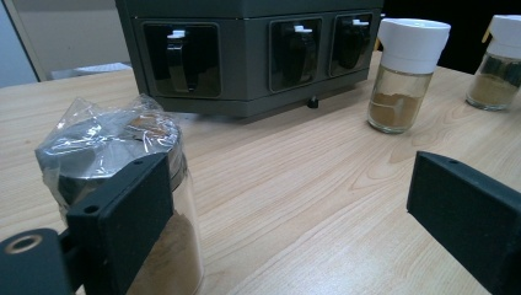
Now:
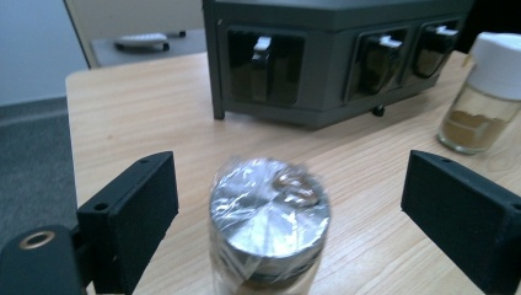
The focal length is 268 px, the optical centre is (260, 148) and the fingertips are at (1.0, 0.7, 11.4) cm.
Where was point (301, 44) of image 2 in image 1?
[215, 35]
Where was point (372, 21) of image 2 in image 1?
[283, 11]
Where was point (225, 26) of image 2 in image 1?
[140, 20]
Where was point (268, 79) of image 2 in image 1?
[186, 70]
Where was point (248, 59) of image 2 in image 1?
[165, 51]
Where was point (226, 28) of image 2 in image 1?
[142, 22]
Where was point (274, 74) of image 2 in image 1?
[194, 67]
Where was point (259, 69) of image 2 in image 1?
[175, 59]
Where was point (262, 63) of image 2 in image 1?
[177, 53]
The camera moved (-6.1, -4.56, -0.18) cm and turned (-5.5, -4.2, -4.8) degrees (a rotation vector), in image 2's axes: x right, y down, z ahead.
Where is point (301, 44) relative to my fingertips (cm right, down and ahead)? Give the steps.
Match in image 1: (215, 35)
Lens distortion: small
Without the rotation = (215, 35) rotated by (5.5, 4.2, 4.8) degrees = (244, 2)
Parallax in x = 244 - 301 = -57 px
Pixels from centre = 244 - 260 = -16 px
Depth = (focal length * move right - pixels from centre * move ahead) / parallax = (268 * (-6.1) - (-16) * (-0.18)) / (-57) = (-1634.8 - 2.88) / (-57) = -1637.68 / (-57) = 28.7 cm
Right of the camera = (x - centre x) * depth / focal length = (301 - 260) * 28.7 / 268 = 4.4 cm
Down from the camera = (y - centre y) * depth / focal length = (44 - 148) * 28.7 / 268 = -11.1 cm
Offset = (right, down, depth) - fingertips = (4.4, -11.1, 28.7) - (1.0, 0.7, 11.4) = (3.4, -11.8, 17.3) cm
Between the fingers? no
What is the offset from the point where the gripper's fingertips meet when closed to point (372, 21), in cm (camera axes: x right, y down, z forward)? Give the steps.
Match in image 1: (283, 11)
Lens distortion: small
Without the rotation = (283, 11) rotated by (5.5, 4.2, 4.8) degrees = (318, -21)
Parallax in x = 318 - 372 = -54 px
Pixels from centre = 318 - 260 = 58 px
Depth = (focal length * move right - pixels from centre * move ahead) / parallax = (268 * (-6.1) - 58 * (-0.18)) / (-54) = (-1634.8 - (-10.44)) / (-54) = -1624.36 / (-54) = 30.1 cm
Right of the camera ≈ 12.7 cm
Down from the camera ≈ -14.3 cm
Offset = (right, down, depth) - fingertips = (12.7, -14.3, 30.1) - (1.0, 0.7, 11.4) = (11.7, -15.0, 18.7) cm
Between the fingers? no
